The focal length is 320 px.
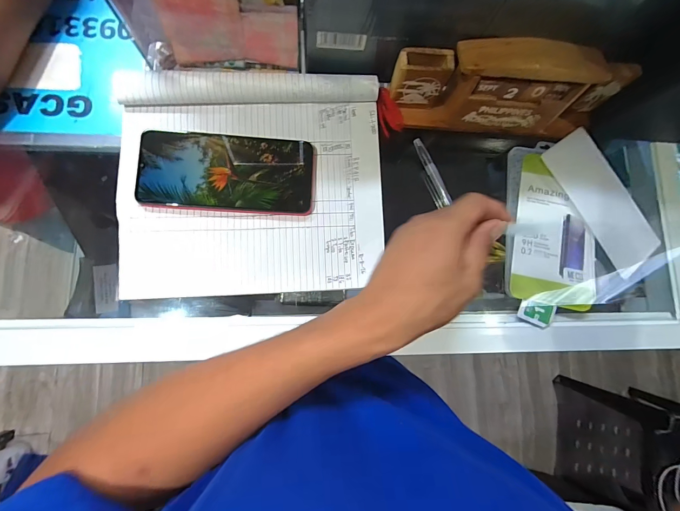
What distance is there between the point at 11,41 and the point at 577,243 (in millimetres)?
588

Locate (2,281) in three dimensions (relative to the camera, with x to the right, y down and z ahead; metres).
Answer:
(-1.302, 0.099, 1.217)

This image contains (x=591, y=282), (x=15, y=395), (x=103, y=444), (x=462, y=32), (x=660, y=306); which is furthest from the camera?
(x=15, y=395)

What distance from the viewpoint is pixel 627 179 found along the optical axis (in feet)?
1.328

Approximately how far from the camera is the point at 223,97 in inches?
12.04

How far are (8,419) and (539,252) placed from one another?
5.710 feet

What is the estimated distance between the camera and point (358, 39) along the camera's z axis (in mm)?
289

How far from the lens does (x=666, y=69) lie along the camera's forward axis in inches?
11.62

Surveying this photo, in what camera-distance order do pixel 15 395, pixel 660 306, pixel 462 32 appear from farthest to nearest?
pixel 15 395 > pixel 660 306 > pixel 462 32

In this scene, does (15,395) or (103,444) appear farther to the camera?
(15,395)

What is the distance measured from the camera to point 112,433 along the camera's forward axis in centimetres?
20.5

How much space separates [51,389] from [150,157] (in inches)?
55.34

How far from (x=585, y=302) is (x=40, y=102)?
57.0 centimetres

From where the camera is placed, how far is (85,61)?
0.318 meters

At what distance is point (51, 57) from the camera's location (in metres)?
0.316

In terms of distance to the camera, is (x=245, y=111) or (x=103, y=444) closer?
(x=103, y=444)

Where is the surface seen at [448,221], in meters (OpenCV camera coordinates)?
(0.081, -0.025, 0.235)

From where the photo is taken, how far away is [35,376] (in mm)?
1181

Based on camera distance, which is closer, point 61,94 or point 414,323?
point 414,323

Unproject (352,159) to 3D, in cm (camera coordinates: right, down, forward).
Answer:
(1.2, -9.7, 32.2)

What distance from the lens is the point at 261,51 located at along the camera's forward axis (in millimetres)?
300

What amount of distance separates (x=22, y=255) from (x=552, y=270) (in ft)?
5.563

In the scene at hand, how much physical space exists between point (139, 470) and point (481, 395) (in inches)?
55.71
